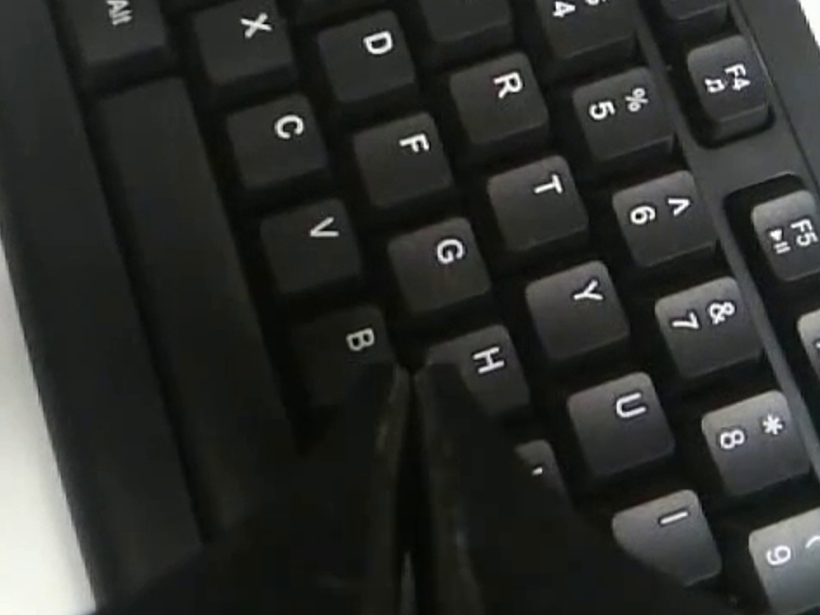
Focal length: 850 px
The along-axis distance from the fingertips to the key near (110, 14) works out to 5.0 centimetres.
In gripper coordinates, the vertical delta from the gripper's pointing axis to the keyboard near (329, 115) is 4.1 centimetres up.
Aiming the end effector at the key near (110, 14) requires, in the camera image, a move up.
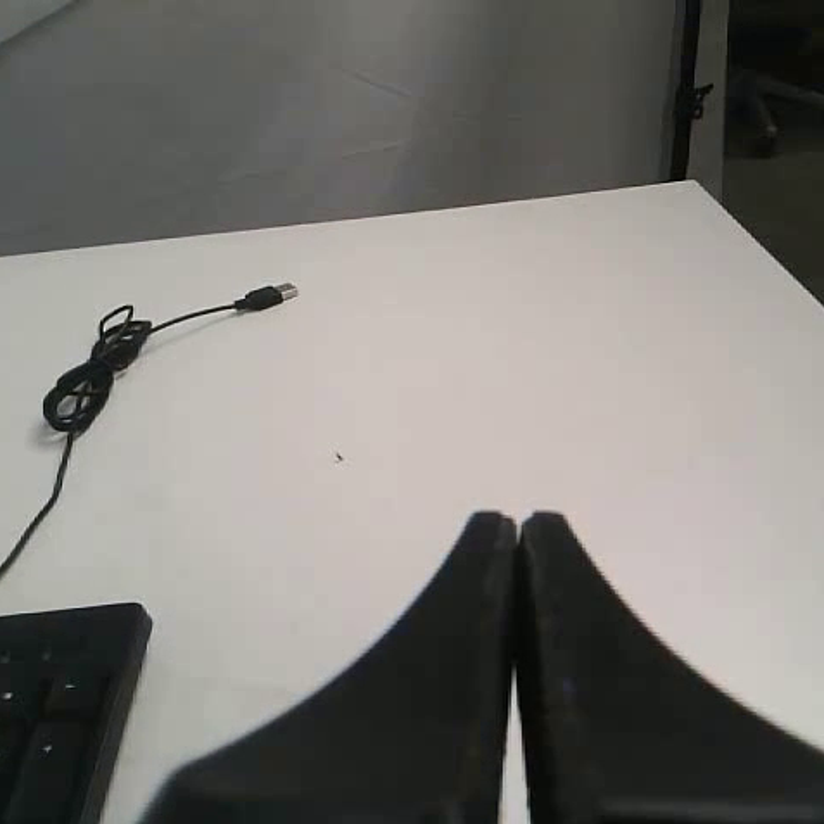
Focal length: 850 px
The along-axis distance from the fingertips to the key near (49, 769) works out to 11.3 centimetres.
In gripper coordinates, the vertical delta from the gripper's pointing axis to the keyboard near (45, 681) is 13.1 centimetres down.
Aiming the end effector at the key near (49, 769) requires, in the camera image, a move down.
